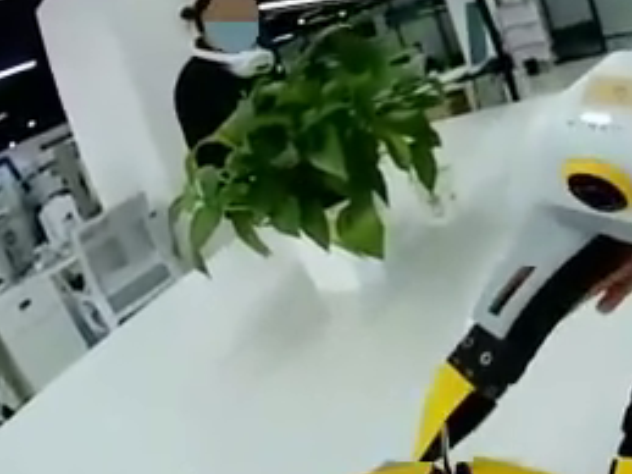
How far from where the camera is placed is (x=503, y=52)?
1.81m

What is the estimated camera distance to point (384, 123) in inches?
23.61

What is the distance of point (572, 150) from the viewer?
0.15 metres

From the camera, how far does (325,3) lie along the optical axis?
5.15m

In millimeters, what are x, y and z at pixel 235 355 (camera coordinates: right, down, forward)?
(-114, 158, 687)

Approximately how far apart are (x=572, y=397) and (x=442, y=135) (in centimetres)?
129.1

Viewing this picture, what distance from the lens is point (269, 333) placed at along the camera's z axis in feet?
2.32

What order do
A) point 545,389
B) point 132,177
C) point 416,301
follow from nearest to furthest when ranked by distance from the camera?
point 545,389 < point 416,301 < point 132,177

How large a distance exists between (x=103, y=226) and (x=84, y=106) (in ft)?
4.60

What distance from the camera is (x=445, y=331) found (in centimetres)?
52.5

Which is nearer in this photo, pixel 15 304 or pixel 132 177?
pixel 15 304

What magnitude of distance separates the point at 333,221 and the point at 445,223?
0.26 metres

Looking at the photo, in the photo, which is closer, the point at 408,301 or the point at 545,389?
the point at 545,389

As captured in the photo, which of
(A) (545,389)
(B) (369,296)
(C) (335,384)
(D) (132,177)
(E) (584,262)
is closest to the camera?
(E) (584,262)

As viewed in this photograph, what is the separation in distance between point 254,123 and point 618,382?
515 mm

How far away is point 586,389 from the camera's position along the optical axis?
1.141ft

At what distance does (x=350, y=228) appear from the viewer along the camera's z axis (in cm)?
61.8

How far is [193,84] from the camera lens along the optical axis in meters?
1.50

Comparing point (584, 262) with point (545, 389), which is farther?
point (545, 389)

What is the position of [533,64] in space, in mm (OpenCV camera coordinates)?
(2380, -1974, 5227)

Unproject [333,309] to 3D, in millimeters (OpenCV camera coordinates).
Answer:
(22, 97, 696)

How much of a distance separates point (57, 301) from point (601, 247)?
104.47 inches

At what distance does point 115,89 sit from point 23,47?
2062mm
